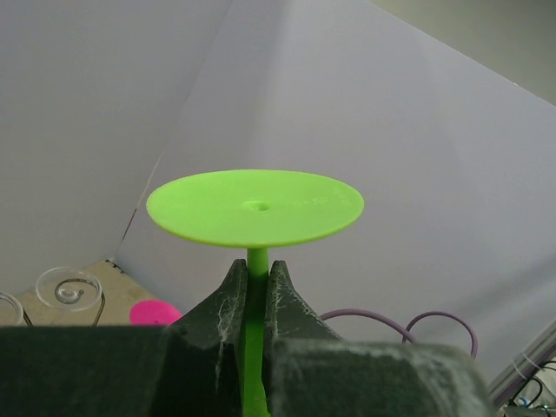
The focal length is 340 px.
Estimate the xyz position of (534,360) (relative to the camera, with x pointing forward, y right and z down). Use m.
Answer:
(0.676, 0.510, 0.302)

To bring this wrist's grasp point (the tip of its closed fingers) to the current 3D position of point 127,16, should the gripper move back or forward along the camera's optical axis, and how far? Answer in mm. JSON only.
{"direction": "forward", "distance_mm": 448}

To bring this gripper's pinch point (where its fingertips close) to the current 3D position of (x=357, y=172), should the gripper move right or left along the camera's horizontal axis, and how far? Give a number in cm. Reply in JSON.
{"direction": "right", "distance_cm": 18.2}

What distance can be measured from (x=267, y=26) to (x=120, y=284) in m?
0.778

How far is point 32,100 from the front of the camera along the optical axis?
1.756 ft

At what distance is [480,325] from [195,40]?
933 mm

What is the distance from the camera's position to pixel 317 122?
2.586 ft

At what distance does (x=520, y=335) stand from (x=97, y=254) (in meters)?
1.084

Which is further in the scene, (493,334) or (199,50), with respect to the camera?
(199,50)

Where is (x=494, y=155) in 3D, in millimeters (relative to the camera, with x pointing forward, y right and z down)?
(691, 439, -116)

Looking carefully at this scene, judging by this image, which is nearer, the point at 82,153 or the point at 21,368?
the point at 21,368

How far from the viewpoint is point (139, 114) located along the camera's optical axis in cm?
77.5

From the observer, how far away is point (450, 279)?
0.762 metres

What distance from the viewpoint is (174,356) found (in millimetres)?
39

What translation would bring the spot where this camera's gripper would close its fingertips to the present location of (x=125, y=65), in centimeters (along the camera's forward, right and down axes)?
(51.0, -30.0, -31.1)

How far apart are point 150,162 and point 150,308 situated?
0.571 meters

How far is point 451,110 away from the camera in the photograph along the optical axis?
0.700 metres

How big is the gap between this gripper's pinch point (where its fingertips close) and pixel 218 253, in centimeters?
82.2

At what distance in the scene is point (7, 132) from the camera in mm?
529

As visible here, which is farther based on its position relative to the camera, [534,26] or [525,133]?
[534,26]

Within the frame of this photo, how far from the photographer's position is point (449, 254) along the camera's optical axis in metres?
0.753

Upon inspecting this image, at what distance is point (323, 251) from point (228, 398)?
0.793 meters

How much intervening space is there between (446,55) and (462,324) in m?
0.584

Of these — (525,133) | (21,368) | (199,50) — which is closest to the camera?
(21,368)

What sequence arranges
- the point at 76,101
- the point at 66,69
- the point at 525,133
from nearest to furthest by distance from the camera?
the point at 66,69, the point at 76,101, the point at 525,133

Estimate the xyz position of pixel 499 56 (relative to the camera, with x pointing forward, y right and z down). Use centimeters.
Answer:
(153.2, 99.8, -70.9)

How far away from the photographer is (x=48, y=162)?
0.628 metres
